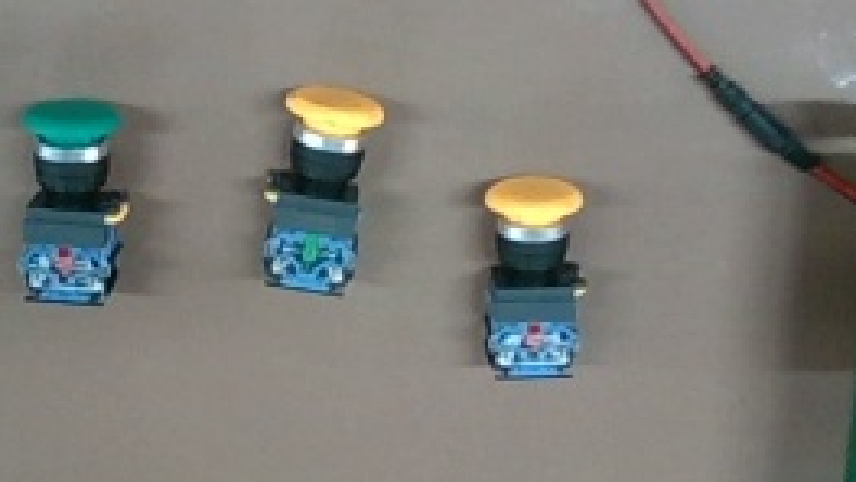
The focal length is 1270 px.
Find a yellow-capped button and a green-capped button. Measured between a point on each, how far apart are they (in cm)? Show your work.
Yellow-capped button: pixel (528, 203), depth ≈ 49.3 cm
Green-capped button: pixel (79, 122), depth ≈ 48.7 cm
Gap in the image plane ≈ 17.7 cm
Depth gap = 49.3 - 48.7 = 0.6 cm
Straight-line distance = √(gap in the image plane² + depth gap²) = √(17.7² + 0.6²) = 17.7 cm
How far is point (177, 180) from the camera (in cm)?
52.1
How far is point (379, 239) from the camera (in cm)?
52.7
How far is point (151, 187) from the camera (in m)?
0.522
